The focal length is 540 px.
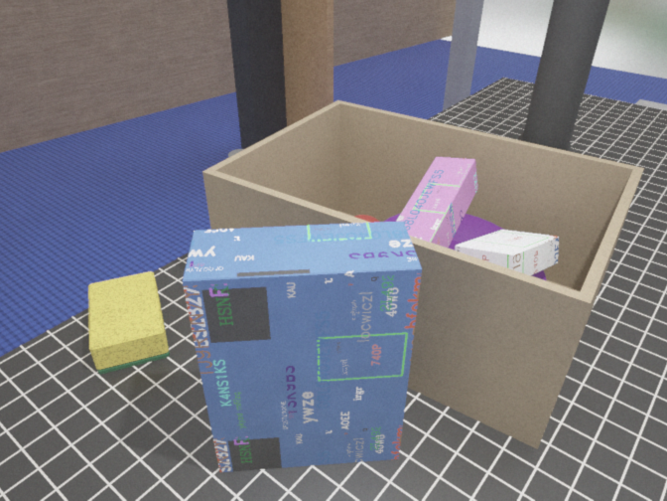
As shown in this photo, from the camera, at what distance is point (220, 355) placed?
0.380 metres

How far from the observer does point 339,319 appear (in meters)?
0.371

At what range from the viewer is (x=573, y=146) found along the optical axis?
102.4 cm

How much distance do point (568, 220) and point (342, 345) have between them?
0.373 m

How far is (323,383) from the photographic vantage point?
1.332 ft

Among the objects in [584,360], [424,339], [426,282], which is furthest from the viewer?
[584,360]

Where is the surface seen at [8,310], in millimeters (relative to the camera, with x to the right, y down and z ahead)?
(-1172, 217, 1920)

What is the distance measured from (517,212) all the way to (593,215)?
0.276 ft

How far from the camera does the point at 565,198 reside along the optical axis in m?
0.615

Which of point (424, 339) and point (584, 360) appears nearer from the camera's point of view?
point (424, 339)

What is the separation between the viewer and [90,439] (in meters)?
0.485

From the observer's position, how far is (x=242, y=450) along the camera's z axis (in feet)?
1.457

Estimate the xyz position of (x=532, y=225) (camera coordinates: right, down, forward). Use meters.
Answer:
(0.242, -0.031, 0.653)

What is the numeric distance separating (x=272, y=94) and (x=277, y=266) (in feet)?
7.970

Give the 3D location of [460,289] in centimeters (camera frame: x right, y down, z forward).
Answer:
(10.4, 3.2, 44.2)

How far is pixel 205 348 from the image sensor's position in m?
0.375

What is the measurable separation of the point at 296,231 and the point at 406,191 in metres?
0.372

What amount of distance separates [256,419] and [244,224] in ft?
0.693

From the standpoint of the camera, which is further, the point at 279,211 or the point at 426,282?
the point at 279,211

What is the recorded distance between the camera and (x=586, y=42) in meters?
0.579

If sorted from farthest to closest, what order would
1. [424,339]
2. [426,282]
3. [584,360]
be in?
[584,360] > [424,339] > [426,282]

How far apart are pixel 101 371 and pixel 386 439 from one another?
0.299 metres
